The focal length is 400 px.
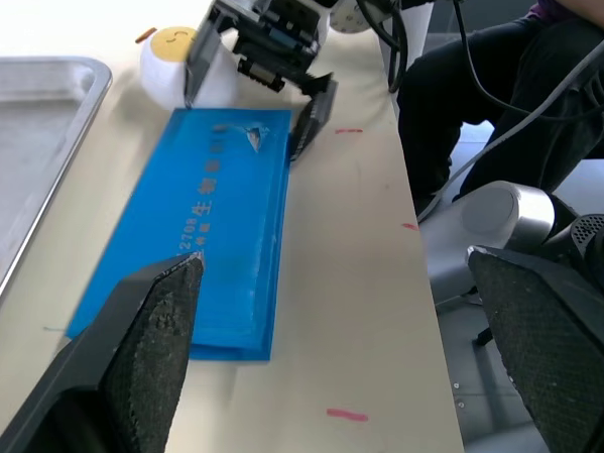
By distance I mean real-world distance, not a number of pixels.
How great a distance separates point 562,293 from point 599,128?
78.4cm

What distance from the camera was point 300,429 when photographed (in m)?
0.152

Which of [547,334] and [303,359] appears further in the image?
[303,359]

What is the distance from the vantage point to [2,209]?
221mm

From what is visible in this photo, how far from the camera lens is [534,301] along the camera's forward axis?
2.97 inches

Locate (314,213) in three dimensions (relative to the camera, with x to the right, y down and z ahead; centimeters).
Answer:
(0.7, -0.7, 22.4)

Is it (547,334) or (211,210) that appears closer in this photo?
(547,334)

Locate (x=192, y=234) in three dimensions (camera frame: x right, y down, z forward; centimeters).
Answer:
(-5.6, 0.4, 20.1)

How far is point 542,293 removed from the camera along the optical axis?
73 millimetres

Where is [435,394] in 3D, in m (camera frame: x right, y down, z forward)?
(0.054, 0.068, 0.161)

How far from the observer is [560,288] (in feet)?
0.231

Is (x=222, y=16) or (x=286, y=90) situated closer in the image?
(x=222, y=16)

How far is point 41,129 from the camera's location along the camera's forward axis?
27.3cm

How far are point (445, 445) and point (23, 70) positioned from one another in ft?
1.208

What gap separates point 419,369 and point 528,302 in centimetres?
10.1

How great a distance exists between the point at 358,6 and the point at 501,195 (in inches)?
9.68

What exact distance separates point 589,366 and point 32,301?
0.209m

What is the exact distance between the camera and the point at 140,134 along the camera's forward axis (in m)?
0.263

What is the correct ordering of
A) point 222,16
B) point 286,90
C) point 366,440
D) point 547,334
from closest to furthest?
point 547,334
point 366,440
point 222,16
point 286,90

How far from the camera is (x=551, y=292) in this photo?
0.070 meters

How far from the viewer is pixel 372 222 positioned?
221mm

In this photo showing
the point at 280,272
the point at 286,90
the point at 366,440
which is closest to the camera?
the point at 366,440

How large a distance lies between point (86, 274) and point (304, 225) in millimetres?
112
